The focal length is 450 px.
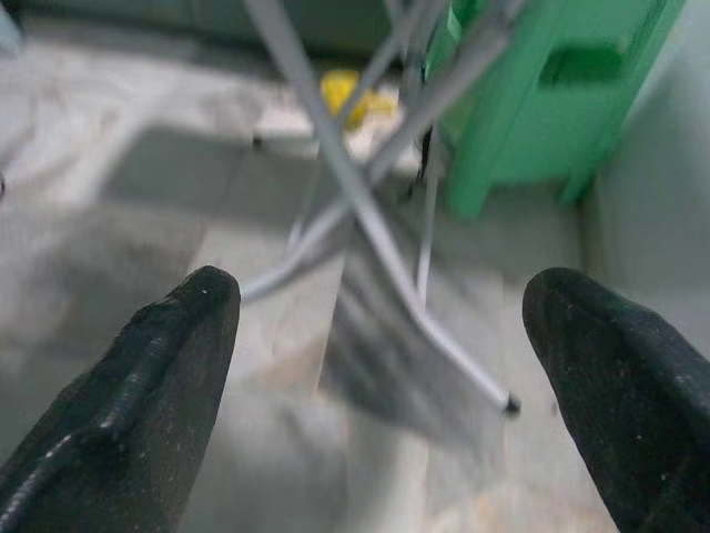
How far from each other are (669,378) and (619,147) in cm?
104.1

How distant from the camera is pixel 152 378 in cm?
6.1

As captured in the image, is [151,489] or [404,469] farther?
[404,469]

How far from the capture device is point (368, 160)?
538 millimetres

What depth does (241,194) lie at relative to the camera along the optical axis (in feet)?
3.157

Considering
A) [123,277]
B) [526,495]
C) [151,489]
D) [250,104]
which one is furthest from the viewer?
[250,104]

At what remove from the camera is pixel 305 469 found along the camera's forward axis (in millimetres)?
692

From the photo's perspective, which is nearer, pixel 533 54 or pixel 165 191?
pixel 533 54

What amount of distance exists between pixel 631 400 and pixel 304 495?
701 mm

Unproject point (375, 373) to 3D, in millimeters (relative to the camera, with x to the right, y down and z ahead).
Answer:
(35, 192, 781)

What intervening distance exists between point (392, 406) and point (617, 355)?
2.364 feet

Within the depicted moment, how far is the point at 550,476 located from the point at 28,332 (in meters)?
0.925

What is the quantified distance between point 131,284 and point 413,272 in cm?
53.4

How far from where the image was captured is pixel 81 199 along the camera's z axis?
3.051ft

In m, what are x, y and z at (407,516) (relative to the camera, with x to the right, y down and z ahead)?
(0.079, 0.379, 0.670)

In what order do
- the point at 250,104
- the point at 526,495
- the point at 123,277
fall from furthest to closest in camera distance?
the point at 250,104
the point at 123,277
the point at 526,495

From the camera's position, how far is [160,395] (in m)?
0.061

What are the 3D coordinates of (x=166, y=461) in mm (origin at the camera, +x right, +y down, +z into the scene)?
(-27, 29, 65)

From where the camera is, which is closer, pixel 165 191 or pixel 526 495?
pixel 526 495

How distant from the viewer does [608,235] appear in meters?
0.897

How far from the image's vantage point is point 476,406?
76.1 cm

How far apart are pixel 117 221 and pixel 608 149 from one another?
40.82 inches

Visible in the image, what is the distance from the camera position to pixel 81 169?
97.4 centimetres
